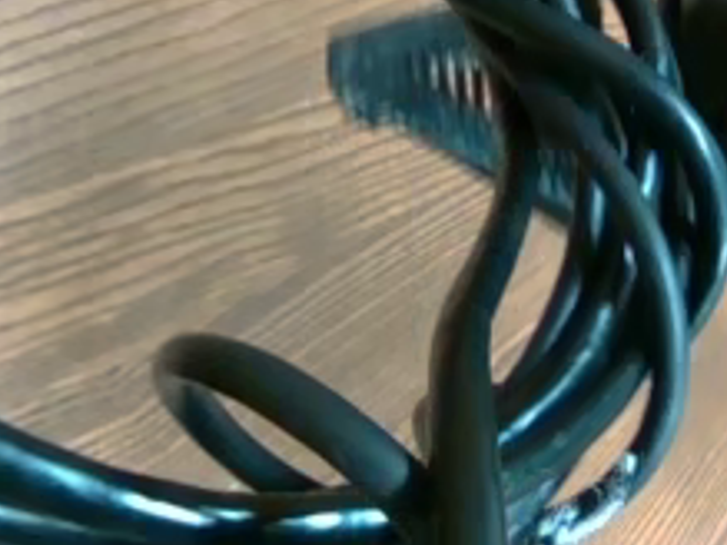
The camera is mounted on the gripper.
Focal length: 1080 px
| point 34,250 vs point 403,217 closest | point 34,250 |
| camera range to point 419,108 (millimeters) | 246 |
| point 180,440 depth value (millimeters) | 461 |
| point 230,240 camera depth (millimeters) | 497 |
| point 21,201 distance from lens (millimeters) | 433 |
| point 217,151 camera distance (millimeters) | 502 |
